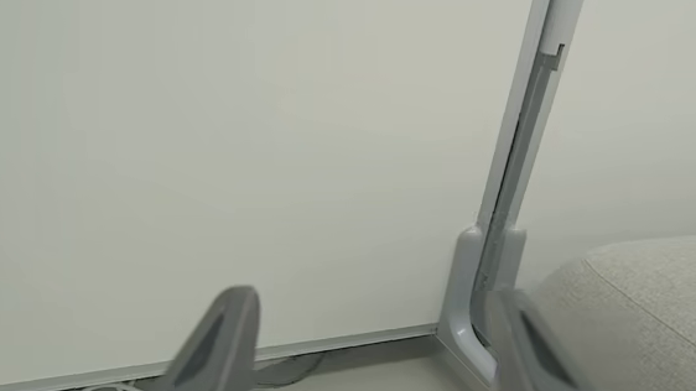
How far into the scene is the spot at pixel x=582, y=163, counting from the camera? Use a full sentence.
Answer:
In this image, the depth of the spot at pixel x=582, y=163 is roughly 0.876m.
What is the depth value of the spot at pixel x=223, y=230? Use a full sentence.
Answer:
The depth of the spot at pixel x=223, y=230 is 0.706m.
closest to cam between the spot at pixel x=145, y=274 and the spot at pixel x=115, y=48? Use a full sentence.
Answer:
Measured from the camera, the closer of the spot at pixel x=145, y=274 and the spot at pixel x=115, y=48 is the spot at pixel x=115, y=48.
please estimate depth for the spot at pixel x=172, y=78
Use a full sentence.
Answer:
The camera sees the spot at pixel x=172, y=78 at a depth of 0.623m.
